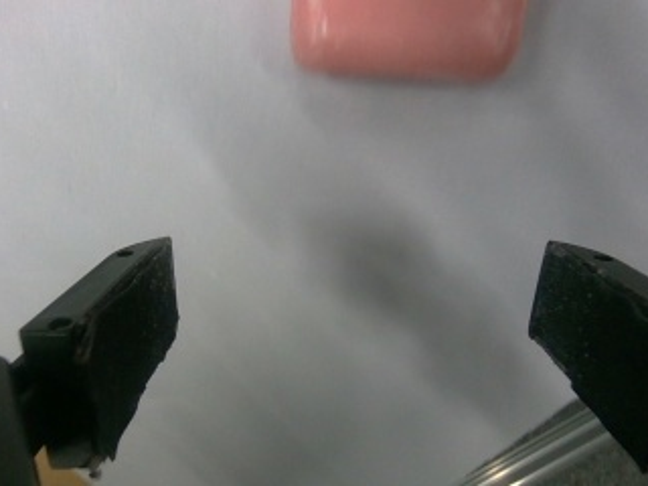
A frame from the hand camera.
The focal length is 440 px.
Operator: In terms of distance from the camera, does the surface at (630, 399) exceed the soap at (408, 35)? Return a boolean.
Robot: false
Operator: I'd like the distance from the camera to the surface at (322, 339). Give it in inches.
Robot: approx. 6.0 inches
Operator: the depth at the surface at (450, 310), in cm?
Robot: approx. 14.9 centimeters
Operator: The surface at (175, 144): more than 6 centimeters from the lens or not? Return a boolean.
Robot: true
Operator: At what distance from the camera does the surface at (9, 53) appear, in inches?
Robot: approx. 5.1 inches
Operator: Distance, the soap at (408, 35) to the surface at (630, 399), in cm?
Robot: approx. 8.0 centimeters
